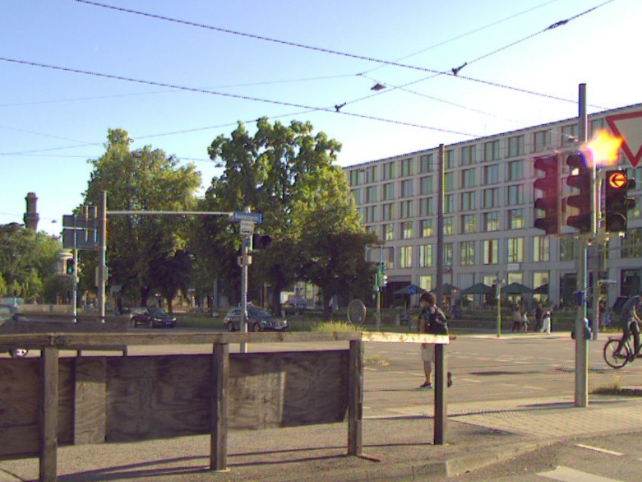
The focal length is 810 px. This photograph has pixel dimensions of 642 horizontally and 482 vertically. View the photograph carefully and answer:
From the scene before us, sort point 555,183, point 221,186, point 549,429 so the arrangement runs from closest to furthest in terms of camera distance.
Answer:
point 549,429 < point 555,183 < point 221,186

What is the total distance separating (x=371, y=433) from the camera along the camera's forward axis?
8292 mm

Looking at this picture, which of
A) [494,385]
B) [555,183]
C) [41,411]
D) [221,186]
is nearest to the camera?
[41,411]

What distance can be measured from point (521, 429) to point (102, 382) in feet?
17.1

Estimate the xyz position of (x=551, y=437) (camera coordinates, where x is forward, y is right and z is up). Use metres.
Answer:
(8.96, 2.43, -2.03)

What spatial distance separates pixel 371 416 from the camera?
9.53 metres

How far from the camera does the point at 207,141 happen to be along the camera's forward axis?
223 ft

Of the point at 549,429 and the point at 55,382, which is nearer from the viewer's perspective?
the point at 55,382

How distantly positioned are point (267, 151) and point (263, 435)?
59.0 meters

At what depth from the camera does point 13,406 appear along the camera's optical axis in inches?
212

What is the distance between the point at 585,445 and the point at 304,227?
177 feet

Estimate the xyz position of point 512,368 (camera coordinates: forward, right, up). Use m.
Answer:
(18.06, 4.07, -2.67)

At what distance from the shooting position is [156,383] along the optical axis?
6056 millimetres

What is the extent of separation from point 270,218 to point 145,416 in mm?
57467

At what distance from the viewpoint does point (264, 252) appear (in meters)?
66.6

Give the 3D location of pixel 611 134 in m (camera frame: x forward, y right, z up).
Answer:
(11.79, 3.89, 1.37)

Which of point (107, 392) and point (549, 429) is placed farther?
point (549, 429)

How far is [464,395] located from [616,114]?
4398 mm

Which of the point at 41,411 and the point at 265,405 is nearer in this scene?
the point at 41,411

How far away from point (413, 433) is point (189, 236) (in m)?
66.7

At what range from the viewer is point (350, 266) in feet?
194

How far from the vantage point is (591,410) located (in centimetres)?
1101

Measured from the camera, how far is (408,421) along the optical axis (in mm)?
9409
